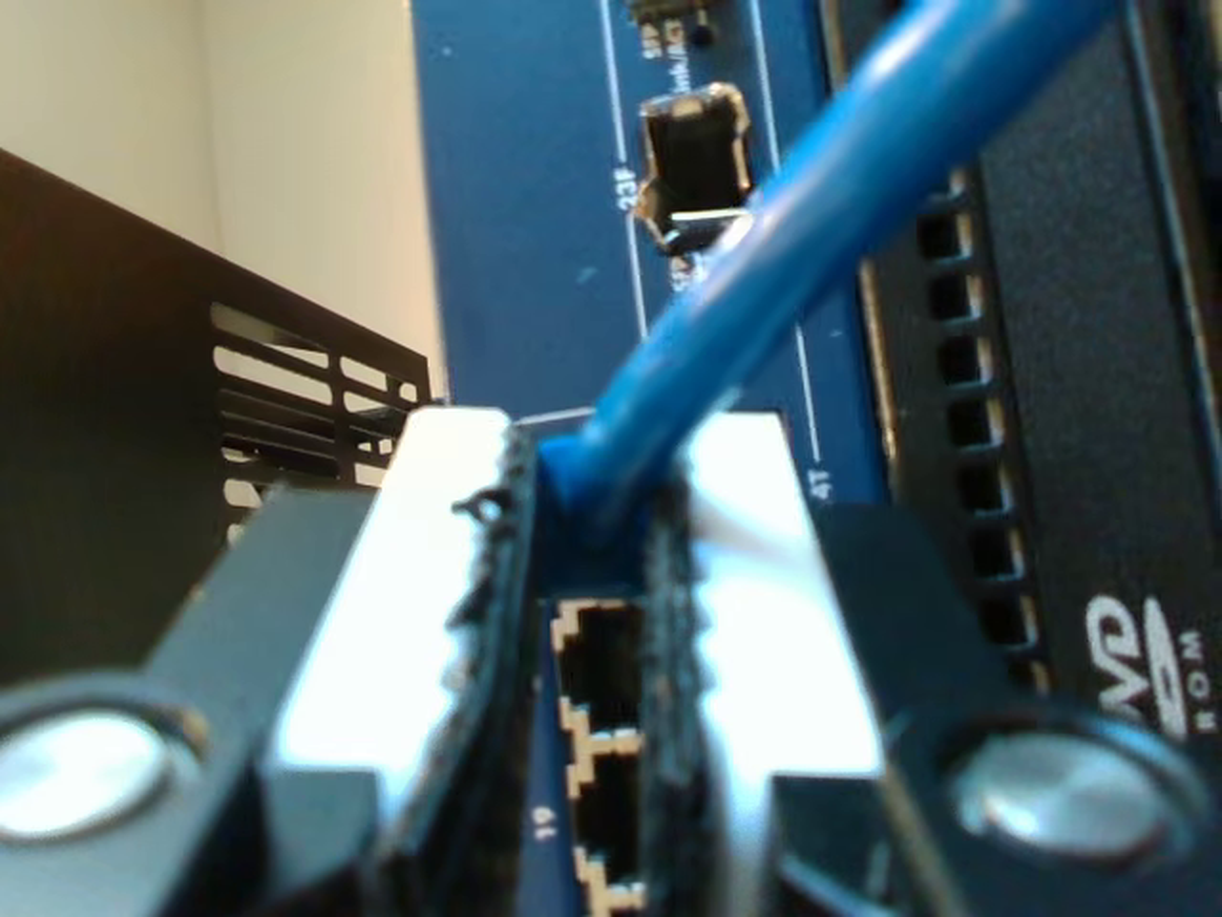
(1) Tell me the actual length of the port at column 697, row 186. I need it in inches.
Solution: About 0.7 inches
(2) Does the port at column 697, row 186 fit in 0.82 inches of space side to side? Answer yes or no.
Solution: Yes
